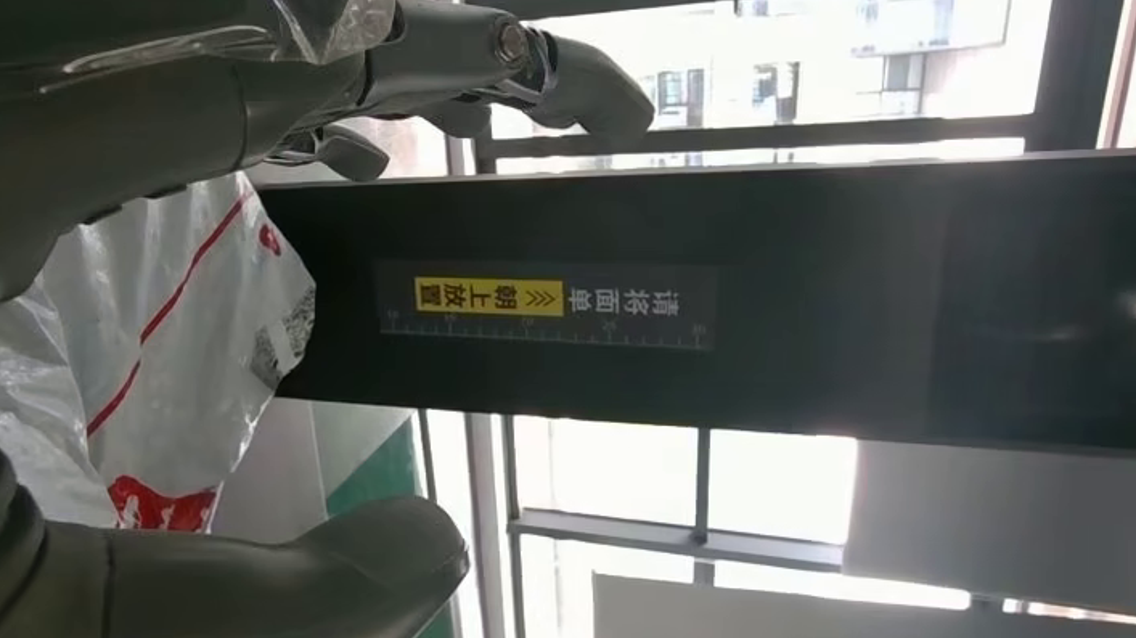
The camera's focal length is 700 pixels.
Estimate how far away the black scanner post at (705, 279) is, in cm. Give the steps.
Actual size ≈ 14.3 cm
Edge pixels: (705, 171), (705, 426)
Size in pixels = 426 − 171 = 255 px
Distance from the camera = focal length × actual size / size in pixels = 700 × 14.3 / 255 = 39.3 cm
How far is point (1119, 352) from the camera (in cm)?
32.6
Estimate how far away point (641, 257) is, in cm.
38.3
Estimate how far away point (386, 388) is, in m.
0.47
